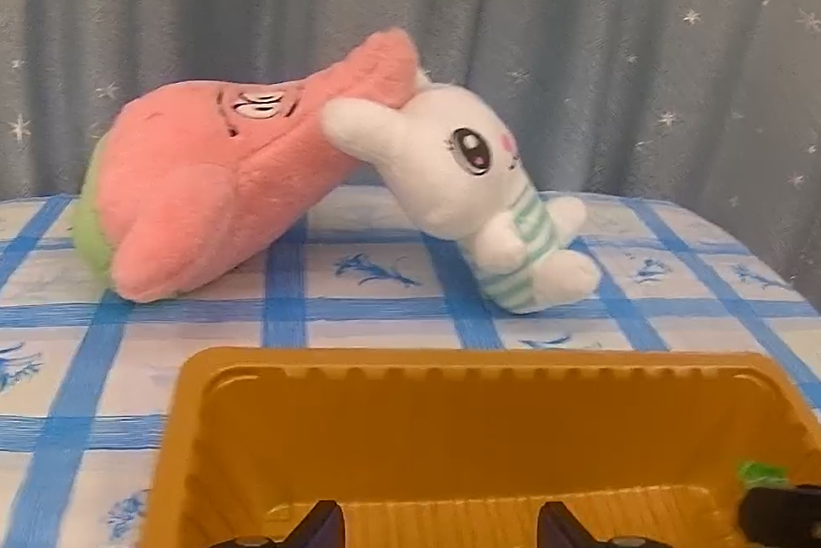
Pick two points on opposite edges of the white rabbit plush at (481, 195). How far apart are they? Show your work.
Physical size ≈ 16.0 cm
Edges: (393, 108), (585, 297)
Size in the image = √((585 - 393)² + (297 - 108)²) = 269 px
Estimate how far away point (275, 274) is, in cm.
41.2
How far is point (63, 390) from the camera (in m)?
0.292
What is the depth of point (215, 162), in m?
0.323
